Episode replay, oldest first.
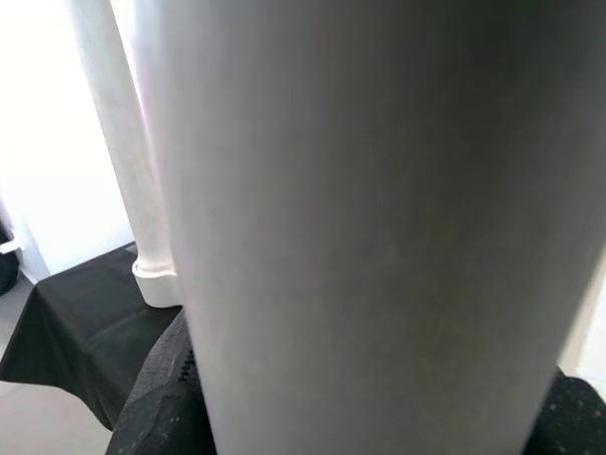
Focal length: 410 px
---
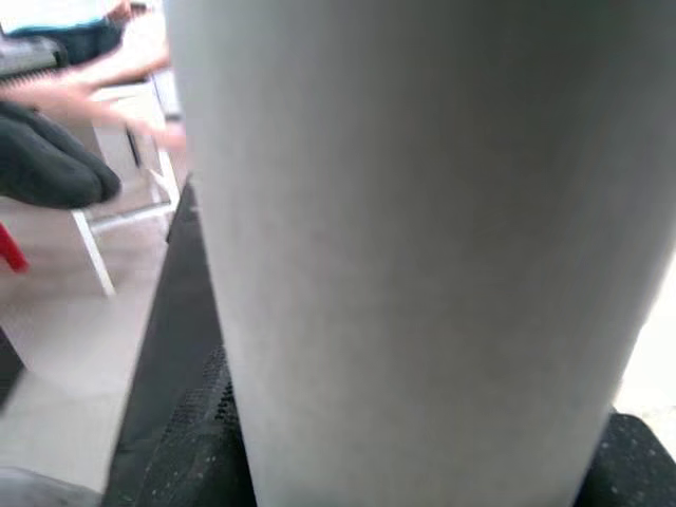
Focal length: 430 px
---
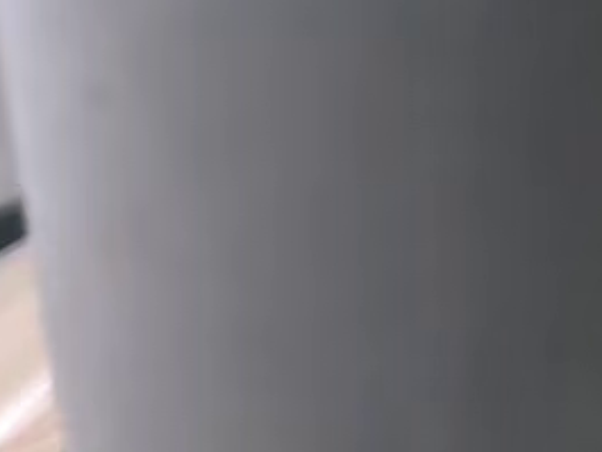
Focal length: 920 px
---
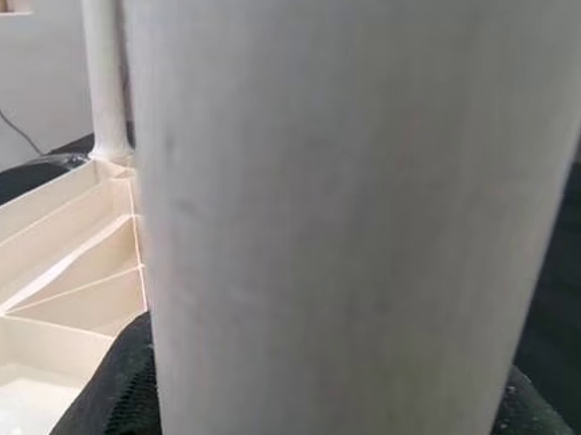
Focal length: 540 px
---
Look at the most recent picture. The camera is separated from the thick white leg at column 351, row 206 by 5.1 centimetres.
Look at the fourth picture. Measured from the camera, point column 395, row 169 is 5.0 centimetres away.
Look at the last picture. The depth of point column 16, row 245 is 36.3 centimetres.
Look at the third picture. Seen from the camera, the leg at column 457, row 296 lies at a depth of 4.5 centimetres.
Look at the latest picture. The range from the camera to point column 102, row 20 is 52.0 centimetres.
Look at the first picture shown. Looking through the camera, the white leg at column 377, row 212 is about 4.2 centimetres away.
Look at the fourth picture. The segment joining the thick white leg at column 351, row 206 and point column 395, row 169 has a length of 0.5 centimetres.
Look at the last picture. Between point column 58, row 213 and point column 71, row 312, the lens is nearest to point column 71, row 312.
